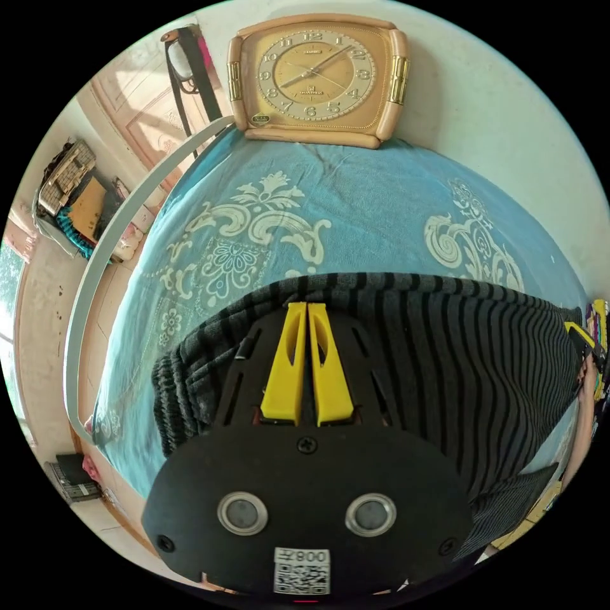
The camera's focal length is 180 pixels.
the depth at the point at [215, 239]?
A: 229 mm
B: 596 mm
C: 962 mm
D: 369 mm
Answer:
D
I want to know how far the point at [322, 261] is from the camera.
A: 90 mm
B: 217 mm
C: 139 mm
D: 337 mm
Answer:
D
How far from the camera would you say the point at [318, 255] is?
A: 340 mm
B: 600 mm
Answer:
A
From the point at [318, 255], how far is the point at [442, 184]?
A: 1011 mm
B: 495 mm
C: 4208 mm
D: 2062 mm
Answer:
B
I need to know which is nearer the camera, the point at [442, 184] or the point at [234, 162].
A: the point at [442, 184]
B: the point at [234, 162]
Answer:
A
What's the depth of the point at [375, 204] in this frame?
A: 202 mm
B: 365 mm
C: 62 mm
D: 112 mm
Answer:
B
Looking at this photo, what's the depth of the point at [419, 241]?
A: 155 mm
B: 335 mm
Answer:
B
